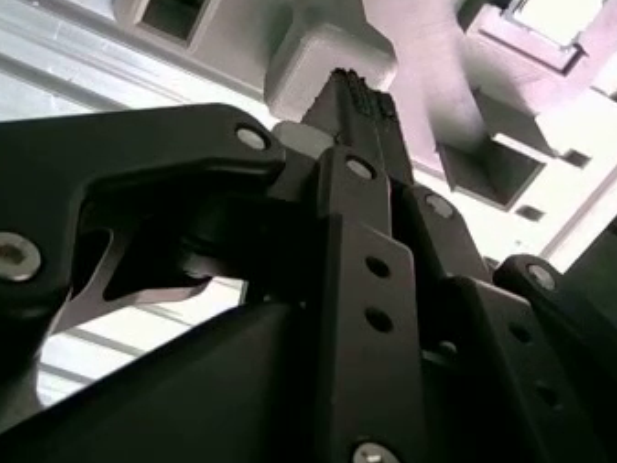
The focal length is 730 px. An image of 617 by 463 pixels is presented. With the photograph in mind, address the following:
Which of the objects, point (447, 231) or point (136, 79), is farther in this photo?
point (136, 79)

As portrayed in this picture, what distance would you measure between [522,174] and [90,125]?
0.893ft

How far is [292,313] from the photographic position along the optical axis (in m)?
0.091

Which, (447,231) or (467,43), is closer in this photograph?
(447,231)

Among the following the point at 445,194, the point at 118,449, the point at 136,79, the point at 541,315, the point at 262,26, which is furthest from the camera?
the point at 445,194

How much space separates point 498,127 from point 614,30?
0.072 metres

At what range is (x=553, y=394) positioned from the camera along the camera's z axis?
89 millimetres

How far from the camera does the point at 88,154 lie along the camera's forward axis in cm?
9.4

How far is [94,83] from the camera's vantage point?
0.349 meters

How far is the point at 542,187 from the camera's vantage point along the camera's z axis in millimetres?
393

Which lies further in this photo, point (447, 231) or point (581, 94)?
point (581, 94)

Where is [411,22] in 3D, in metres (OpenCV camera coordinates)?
(0.047, -0.096, 0.326)

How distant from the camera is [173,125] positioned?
0.360 feet

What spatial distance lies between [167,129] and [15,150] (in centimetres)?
2.6

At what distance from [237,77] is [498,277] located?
0.244 m

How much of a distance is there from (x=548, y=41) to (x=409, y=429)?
0.286 metres

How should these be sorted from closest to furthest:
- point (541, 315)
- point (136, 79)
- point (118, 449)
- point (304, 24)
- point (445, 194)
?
point (118, 449) < point (541, 315) < point (304, 24) < point (136, 79) < point (445, 194)

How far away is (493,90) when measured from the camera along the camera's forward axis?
34.9 cm

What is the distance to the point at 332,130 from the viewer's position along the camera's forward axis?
14.9 cm

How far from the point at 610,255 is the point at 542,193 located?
1.242 m

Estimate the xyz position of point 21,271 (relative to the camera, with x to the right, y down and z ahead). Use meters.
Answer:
(-0.029, 0.004, 0.073)

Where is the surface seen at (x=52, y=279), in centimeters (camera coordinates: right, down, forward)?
(-2.6, 0.5, 7.5)

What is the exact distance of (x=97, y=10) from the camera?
0.325 meters
